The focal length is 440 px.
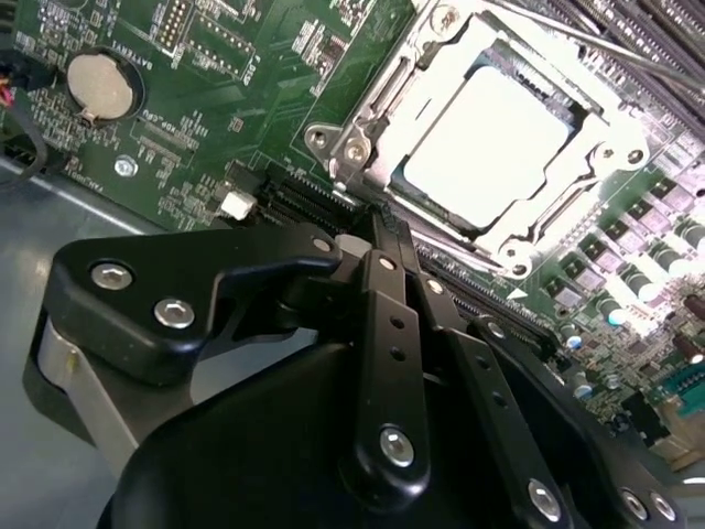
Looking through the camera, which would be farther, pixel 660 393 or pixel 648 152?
pixel 660 393

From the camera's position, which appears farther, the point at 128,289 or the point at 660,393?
the point at 660,393

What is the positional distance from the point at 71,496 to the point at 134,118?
22.0 cm

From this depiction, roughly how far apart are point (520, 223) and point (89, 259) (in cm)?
13.7

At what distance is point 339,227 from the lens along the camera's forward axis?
16.5 cm

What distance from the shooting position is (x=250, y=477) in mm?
59

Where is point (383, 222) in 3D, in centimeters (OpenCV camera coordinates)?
(1.1, -1.3, 14.7)

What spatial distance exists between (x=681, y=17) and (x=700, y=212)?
0.238 ft

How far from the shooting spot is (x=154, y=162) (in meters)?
0.16

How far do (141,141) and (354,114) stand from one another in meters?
0.07

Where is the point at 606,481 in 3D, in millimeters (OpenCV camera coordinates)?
(49, 42, 83)

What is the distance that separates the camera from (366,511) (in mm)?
62

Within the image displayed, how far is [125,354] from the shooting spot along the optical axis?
0.07 meters

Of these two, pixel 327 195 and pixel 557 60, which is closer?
pixel 557 60

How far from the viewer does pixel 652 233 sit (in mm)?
159

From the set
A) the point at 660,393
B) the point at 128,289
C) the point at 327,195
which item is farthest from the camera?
the point at 660,393

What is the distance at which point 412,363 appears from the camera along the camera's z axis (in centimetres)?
8.5

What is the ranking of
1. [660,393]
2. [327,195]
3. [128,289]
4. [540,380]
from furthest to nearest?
1. [660,393]
2. [327,195]
3. [540,380]
4. [128,289]

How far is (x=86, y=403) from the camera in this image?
2.85 inches

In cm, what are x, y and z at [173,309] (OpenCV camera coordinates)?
(-3.1, 0.8, 7.5)

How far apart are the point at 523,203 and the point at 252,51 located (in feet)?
0.34

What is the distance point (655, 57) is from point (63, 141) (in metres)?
0.20

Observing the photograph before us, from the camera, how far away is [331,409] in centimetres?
7.6
